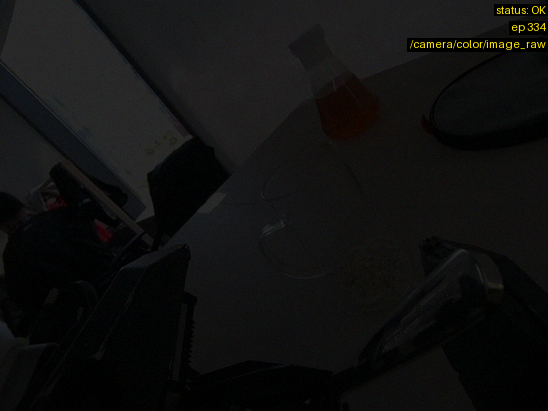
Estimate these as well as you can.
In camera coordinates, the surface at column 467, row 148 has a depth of 34 cm.
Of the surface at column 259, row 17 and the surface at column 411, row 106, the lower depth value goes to the surface at column 411, row 106.
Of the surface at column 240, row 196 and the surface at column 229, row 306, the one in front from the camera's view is the surface at column 229, row 306.
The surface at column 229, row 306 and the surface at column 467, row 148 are 31 cm apart.
